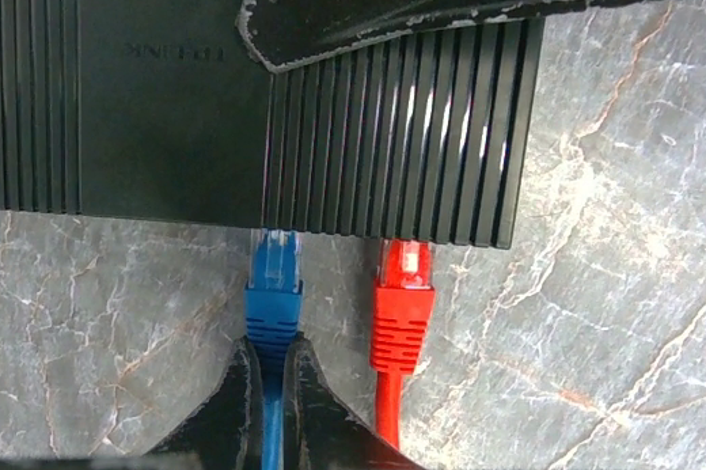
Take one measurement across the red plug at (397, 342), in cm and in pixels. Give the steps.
Real span ≈ 1.2 cm
Edge pixels: (373, 337), (420, 347)
Span in pixels = √((420 − 373)² + (347 − 337)²) = 48 px
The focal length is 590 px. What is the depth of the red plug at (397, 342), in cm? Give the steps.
Depth = focal length × real span / span in pixels = 590 × 1.2 / 48 = 14.8 cm
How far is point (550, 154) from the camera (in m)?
0.140
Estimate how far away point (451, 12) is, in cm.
8.8
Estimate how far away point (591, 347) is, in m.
0.149
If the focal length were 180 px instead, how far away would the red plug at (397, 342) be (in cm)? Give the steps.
Depth = focal length × real span / span in pixels = 180 × 1.2 / 48 = 4.5 cm
